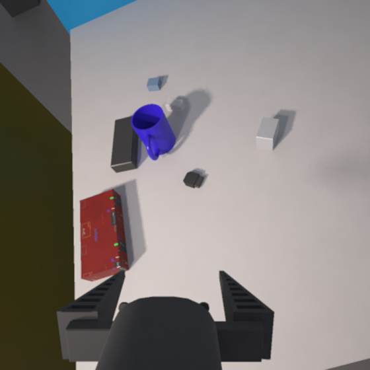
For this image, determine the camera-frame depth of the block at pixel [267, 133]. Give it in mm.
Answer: Approximately 469 millimeters.
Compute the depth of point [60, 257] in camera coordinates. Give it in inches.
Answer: The depth is 36.3 inches.
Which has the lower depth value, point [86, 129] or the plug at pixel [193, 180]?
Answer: That would be the plug at pixel [193, 180].
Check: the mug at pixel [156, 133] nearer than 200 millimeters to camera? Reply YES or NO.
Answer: NO
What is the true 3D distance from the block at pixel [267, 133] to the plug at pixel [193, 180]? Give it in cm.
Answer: 15.7 centimeters or so.
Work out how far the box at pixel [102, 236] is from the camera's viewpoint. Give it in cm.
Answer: It's about 46.4 centimeters away.
